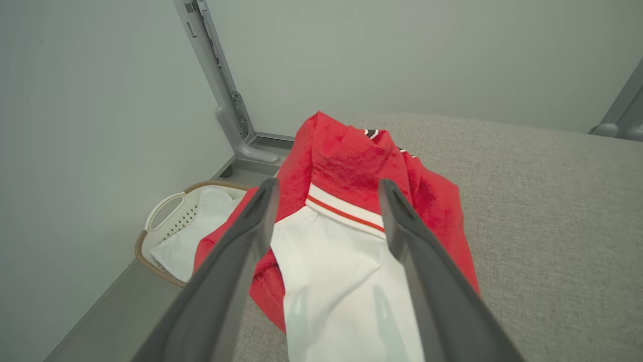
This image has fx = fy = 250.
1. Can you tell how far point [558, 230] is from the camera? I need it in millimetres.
199
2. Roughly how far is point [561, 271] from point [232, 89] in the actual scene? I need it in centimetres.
86.0
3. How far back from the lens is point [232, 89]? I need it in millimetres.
802
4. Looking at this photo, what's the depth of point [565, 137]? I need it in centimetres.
29.7
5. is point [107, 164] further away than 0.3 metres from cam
yes
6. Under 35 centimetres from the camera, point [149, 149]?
no
